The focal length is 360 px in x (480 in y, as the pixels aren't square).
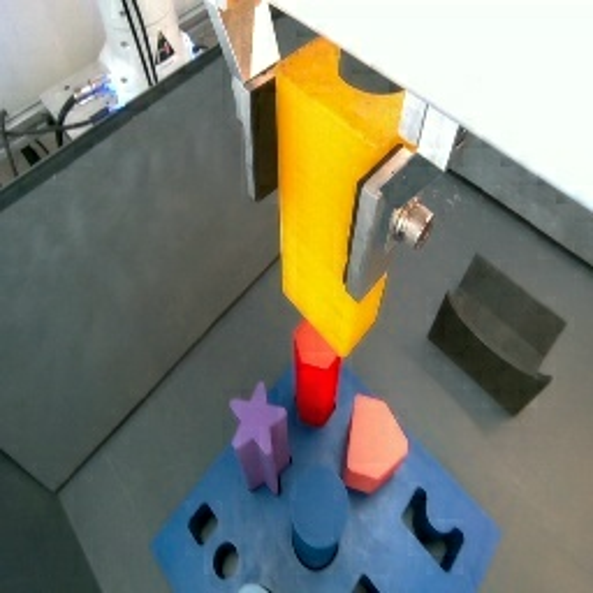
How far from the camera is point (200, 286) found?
46.5 centimetres

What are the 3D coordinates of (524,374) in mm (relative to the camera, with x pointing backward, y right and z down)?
(-378, 247, 59)

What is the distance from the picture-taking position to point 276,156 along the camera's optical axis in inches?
6.17

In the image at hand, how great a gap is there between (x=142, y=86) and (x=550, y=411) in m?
0.66

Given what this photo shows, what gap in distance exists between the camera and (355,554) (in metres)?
0.32

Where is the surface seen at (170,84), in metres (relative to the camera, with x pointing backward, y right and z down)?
(-0.452, -0.150, -0.202)

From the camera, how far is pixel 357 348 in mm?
463

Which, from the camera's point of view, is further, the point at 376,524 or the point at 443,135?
the point at 376,524

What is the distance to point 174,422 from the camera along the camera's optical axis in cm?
42.8

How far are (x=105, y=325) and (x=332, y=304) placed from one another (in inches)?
12.92

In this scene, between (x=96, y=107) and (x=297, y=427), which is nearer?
(x=297, y=427)

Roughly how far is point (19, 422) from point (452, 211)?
1.966 feet

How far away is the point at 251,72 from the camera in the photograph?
135 mm

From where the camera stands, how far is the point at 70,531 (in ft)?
1.23

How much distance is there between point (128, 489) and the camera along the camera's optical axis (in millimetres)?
397

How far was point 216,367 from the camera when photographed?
0.46 meters

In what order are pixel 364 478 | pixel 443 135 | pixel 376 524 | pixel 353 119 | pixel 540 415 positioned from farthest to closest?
1. pixel 540 415
2. pixel 376 524
3. pixel 364 478
4. pixel 353 119
5. pixel 443 135

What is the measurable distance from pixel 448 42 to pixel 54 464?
1.517 feet

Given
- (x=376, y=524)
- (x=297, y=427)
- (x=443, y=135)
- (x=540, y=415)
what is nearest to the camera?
(x=443, y=135)

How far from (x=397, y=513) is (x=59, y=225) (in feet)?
1.33

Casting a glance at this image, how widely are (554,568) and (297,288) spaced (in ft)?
1.19

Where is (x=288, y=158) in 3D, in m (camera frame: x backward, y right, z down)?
(-0.151, -0.001, -0.044)

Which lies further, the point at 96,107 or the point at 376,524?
the point at 96,107
